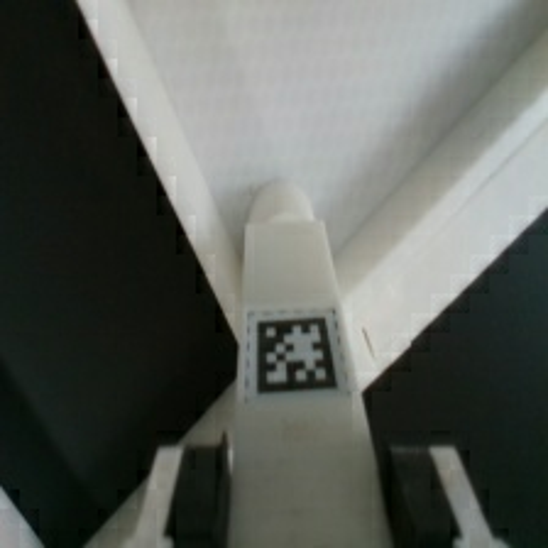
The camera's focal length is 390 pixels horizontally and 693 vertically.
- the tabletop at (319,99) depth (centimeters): 17
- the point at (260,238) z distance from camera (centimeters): 11
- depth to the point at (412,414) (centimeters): 22
